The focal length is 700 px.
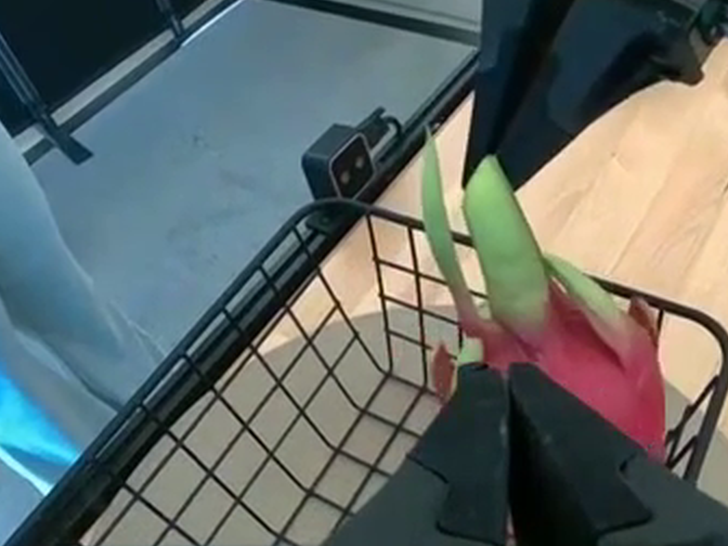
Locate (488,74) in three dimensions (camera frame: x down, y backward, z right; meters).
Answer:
(-0.063, -0.219, 0.040)

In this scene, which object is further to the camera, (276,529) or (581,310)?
(276,529)

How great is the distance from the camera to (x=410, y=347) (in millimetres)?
449

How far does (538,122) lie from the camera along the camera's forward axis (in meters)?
0.219

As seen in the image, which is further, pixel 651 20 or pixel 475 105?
pixel 475 105

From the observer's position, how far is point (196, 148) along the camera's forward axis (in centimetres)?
212.9

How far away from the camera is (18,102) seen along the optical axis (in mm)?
2151

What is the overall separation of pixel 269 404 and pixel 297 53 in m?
2.111

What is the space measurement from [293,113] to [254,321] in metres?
1.748

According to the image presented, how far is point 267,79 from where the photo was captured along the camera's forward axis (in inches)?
91.00

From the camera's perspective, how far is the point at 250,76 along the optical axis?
2331 millimetres

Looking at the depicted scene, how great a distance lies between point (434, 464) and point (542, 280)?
15.3 cm

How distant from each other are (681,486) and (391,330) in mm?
367

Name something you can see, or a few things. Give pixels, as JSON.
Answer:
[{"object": "fruit", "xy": [581, 362]}]

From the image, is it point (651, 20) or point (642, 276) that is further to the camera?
point (642, 276)

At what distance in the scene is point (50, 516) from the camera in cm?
40.3

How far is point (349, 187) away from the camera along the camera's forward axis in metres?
0.529

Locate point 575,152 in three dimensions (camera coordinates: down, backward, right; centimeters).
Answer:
(-9.6, -54.3, 17.0)
